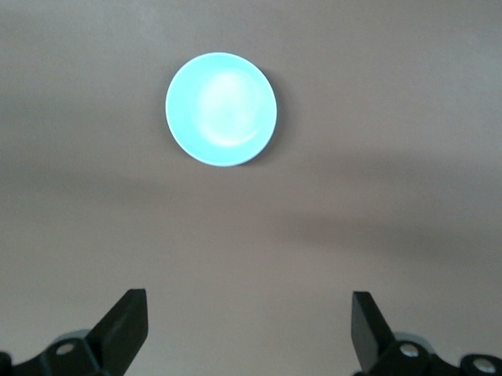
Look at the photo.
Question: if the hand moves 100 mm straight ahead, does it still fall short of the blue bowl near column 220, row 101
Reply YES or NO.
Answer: YES

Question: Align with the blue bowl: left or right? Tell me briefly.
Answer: Left!

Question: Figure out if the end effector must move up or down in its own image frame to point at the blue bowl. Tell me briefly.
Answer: Up.

